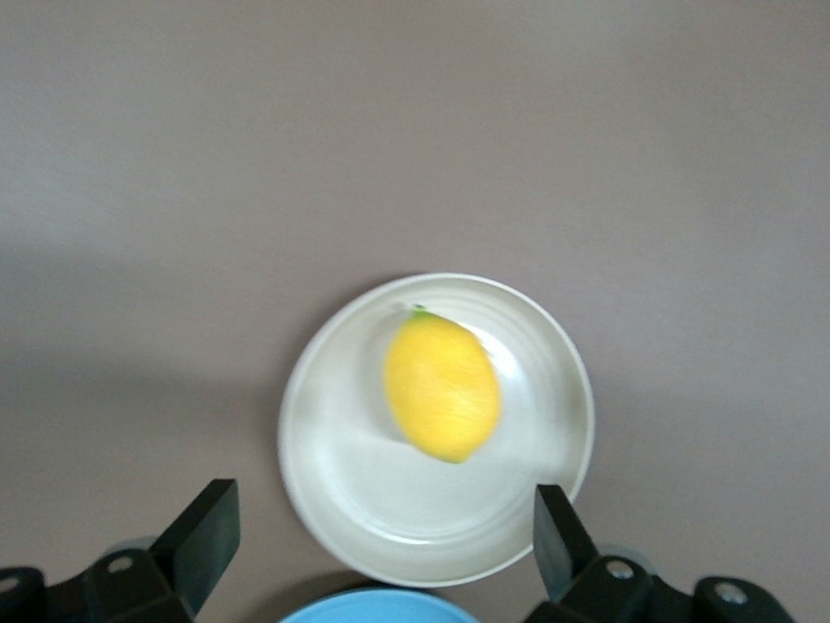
camera range to the round blue dish	29.7 cm
spatial distance the round blue dish near (370, 604) to the lemon near (438, 375)	15.1 cm
the lemon observed depth	25.7 cm
the lemon breadth	6.7 cm
